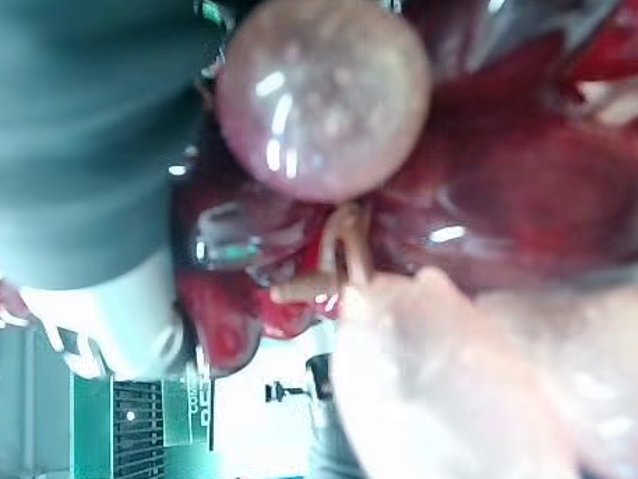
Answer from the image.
The z-distance from the camera to the spot at column 504, row 295 is 0.07m.
The scene depth at the spot at column 380, row 354 is 0.07m.
The 3D distance between the spot at column 380, row 354 and the spot at column 260, row 80 comes to 0.04m.
The distance from the camera to the spot at column 260, row 80 is 0.06m.
Judging by eye, the spot at column 233, row 111 is 0.07m from the camera.
In camera coordinates, the spot at column 169, row 115 has a depth of 0.06m.
The actual distance between the spot at column 454, row 468 and the spot at column 169, row 115 is close to 0.07m.
